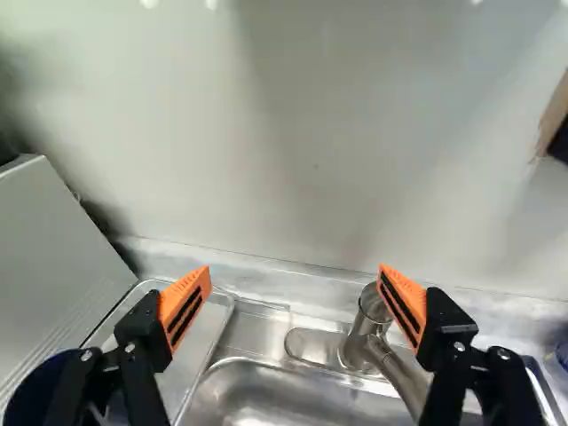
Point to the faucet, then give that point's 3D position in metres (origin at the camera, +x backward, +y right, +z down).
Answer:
(367,333), at (-0.283, 0.102, 0.150)

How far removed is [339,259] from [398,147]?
0.703ft

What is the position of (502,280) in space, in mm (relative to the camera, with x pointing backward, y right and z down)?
(-342, 349, 98)

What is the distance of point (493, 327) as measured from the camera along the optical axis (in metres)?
0.366

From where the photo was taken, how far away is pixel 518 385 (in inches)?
3.31

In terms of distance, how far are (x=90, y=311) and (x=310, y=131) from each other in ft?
1.614

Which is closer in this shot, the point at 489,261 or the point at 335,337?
the point at 489,261

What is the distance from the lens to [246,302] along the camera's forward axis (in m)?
0.459

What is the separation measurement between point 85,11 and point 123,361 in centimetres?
37.3

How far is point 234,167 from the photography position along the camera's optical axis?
0.317m

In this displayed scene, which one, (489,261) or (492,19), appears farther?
(489,261)

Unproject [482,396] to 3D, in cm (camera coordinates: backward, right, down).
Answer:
(-10.0, 9.4, 8.6)

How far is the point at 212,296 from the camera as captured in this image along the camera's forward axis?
0.453 meters

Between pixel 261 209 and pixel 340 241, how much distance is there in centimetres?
14.5

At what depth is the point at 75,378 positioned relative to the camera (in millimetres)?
90

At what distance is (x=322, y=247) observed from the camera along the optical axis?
0.380 m

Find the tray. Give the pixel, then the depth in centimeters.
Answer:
(210, 324), 42.1 centimeters

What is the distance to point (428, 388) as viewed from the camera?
183mm
